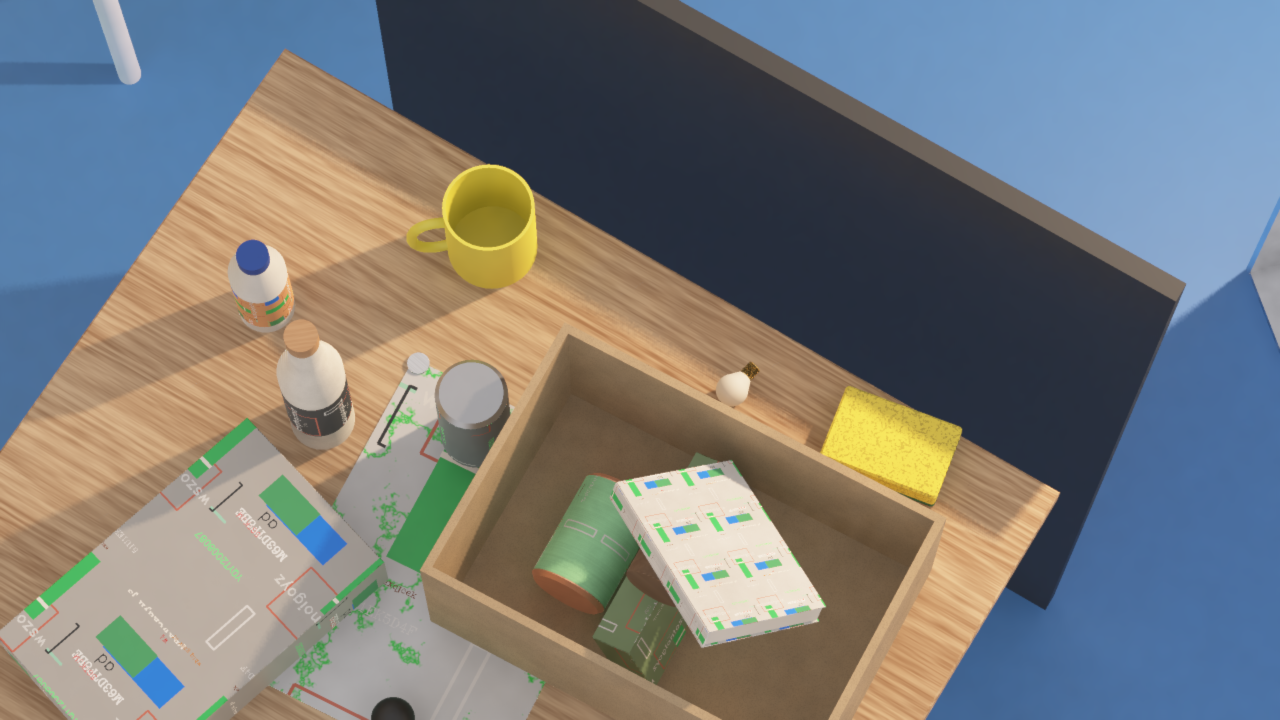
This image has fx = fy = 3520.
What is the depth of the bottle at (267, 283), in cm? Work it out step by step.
Physical size ≈ 5.3 cm
Opposite edges: (233, 293), (288, 277)
Apparent size = sqrt((288 - 233)^2 + (293 - 277)^2) = 57 px
Depth = focal length * physical size / apparent size = 3520 * 5.3 / 57 = 327.3 cm
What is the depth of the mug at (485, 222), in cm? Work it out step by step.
Physical size ≈ 11.0 cm
Opposite edges: (456, 271), (515, 173)
Apparent size = sqrt((515 - 456)^2 + (271 - 173)^2) = 114 px
Depth = focal length * physical size / apparent size = 3520 * 11.0 / 114 = 339.6 cm
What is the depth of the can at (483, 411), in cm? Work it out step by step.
Physical size ≈ 6.4 cm
Opposite edges: (438, 418), (509, 408)
Apparent size = sqrt((509 - 438)^2 + (418 - 408)^2) = 72 px
Depth = focal length * physical size / apparent size = 3520 * 6.4 / 72 = 312.9 cm
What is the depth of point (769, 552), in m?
3.051
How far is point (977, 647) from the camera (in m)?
4.109
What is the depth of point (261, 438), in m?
3.204
